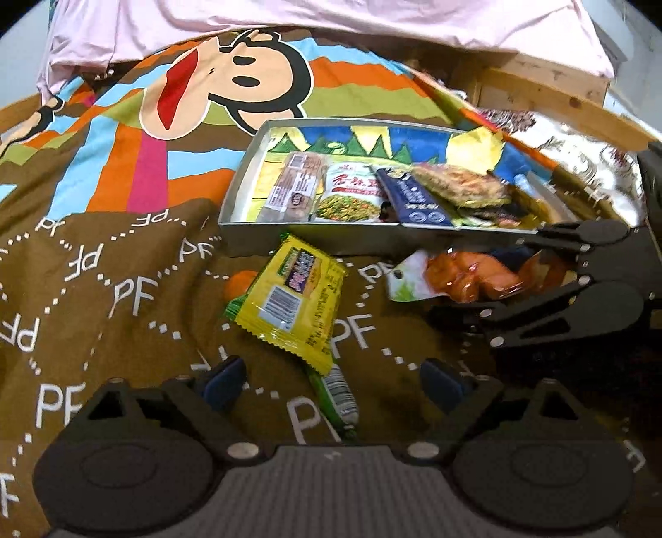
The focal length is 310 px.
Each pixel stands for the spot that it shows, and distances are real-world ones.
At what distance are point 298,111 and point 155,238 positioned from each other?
1.088ft

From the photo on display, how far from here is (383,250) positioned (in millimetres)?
241

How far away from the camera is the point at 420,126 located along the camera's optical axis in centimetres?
39.0

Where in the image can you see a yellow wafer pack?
[296,304]

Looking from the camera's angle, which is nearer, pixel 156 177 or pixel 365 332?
pixel 365 332

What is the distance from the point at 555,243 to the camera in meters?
0.170

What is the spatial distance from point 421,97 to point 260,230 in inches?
17.44

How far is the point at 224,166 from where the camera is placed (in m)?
0.320

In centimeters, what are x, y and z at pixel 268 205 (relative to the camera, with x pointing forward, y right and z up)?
(23.8, -5.3, 6.6)

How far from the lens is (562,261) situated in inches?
6.49

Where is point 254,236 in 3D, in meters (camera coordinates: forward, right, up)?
(0.224, -0.060, 0.038)

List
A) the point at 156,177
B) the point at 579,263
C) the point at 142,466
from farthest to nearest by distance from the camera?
the point at 156,177 → the point at 579,263 → the point at 142,466

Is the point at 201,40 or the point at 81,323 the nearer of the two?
the point at 81,323

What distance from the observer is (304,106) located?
1.378 feet

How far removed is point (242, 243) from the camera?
227mm

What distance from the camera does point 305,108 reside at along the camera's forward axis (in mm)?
419

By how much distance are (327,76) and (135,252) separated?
449 millimetres

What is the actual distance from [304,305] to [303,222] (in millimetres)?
81
